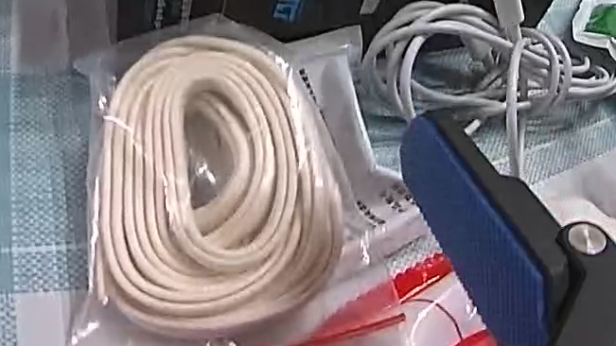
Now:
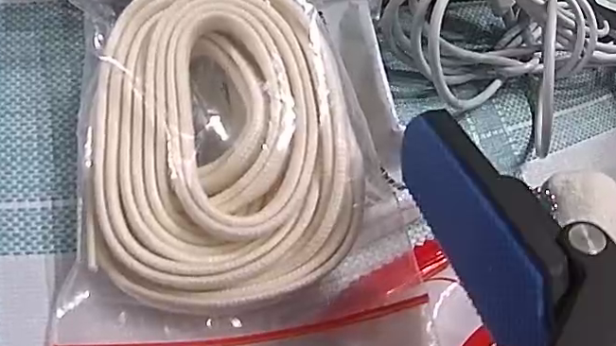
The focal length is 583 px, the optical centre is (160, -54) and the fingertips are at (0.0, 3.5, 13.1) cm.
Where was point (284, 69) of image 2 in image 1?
[266, 121]
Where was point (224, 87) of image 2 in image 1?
[215, 139]
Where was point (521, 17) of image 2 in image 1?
[501, 60]
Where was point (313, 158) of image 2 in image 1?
[294, 198]
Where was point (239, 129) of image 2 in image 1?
[228, 175]
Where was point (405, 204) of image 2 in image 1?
[383, 236]
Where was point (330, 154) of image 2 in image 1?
[309, 194]
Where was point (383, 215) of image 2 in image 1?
[362, 247]
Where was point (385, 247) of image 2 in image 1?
[364, 275]
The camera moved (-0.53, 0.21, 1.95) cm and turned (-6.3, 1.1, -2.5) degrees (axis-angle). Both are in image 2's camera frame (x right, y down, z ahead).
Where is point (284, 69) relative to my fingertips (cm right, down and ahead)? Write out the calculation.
Match in image 1: (266, 121)
Lens distortion: small
Without the rotation = (266, 121) rotated by (6.3, -1.1, 2.5) degrees = (246, 57)
Parallax in x = 246 - 284 = -38 px
Pixels from centre = 246 - 160 = 86 px
Depth = (focal length * move right - pixels from centre * move ahead) / parallax = (583 * (-0.53) - 86 * 1.95) / (-38) = (-308.99 - 167.7) / (-38) = -476.69 / (-38) = 12.5 cm
Right of the camera = (x - centre x) * depth / focal length = (284 - 160) * 12.5 / 583 = 2.7 cm
Down from the camera = (y - centre y) * depth / focal length = (69 - (-54)) * 12.5 / 583 = 2.6 cm
Offset = (right, down, depth) - fingertips = (2.7, 2.6, 12.5) - (0.0, 3.5, 13.1) = (2.7, -0.9, -0.6) cm
Between the fingers? maybe
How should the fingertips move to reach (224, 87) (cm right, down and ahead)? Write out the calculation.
Match in image 1: (215, 139)
Lens distortion: small
Without the rotation = (215, 139) rotated by (6.3, -1.1, 2.5) degrees = (195, 72)
Parallax in x = 195 - 224 = -29 px
Pixels from centre = 195 - 160 = 35 px
Depth = (focal length * move right - pixels from centre * move ahead) / parallax = (583 * (-0.53) - 35 * 1.95) / (-29) = (-308.99 - 68.25) / (-29) = -377.24 / (-29) = 13.0 cm
Right of the camera = (x - centre x) * depth / focal length = (224 - 160) * 13.0 / 583 = 1.4 cm
Down from the camera = (y - centre y) * depth / focal length = (87 - (-54)) * 13.0 / 583 = 3.1 cm
Offset = (right, down, depth) - fingertips = (1.4, 3.1, 13.0) - (0.0, 3.5, 13.1) = (1.4, -0.4, -0.1) cm
Between the fingers? yes
